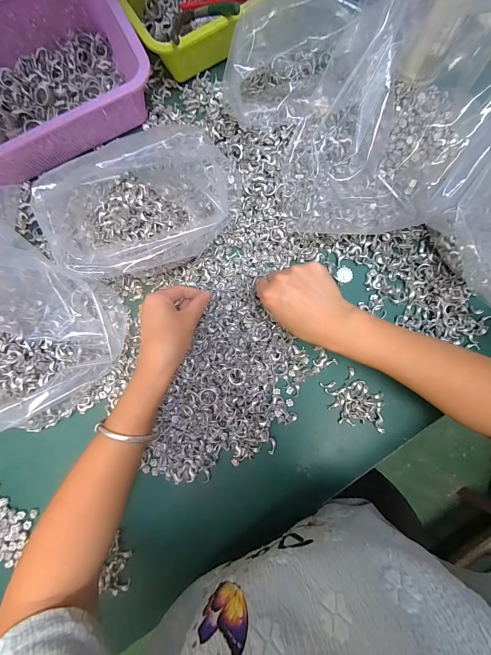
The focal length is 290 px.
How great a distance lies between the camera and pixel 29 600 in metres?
0.224

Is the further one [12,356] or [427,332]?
[427,332]

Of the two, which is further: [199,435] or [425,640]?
[199,435]

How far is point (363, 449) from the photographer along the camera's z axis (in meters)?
0.350

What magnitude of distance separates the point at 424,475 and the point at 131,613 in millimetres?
1054

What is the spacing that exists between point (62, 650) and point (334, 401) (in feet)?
1.033

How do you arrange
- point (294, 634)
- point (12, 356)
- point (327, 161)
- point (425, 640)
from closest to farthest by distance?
point (425, 640) < point (294, 634) < point (12, 356) < point (327, 161)

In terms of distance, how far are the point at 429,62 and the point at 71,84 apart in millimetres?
500

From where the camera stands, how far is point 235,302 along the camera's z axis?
37.5 centimetres

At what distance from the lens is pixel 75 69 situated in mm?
422

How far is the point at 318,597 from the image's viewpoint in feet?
0.663

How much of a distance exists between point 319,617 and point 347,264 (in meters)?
0.350

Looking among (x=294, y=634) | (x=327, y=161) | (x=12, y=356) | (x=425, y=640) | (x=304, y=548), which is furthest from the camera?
(x=327, y=161)

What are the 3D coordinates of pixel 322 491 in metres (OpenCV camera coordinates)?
(0.093, 0.197, 0.345)

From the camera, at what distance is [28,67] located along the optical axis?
418mm

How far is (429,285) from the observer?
1.203 ft

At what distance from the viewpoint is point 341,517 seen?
0.278m

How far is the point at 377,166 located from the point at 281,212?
0.130 metres

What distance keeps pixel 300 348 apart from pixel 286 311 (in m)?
0.096

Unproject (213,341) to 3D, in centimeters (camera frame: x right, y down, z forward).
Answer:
(-4.0, 1.8, 36.7)

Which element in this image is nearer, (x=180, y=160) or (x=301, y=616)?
(x=301, y=616)

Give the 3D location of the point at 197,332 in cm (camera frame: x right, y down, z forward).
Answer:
(-6.2, 0.6, 37.1)

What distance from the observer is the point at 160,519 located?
34.6 cm
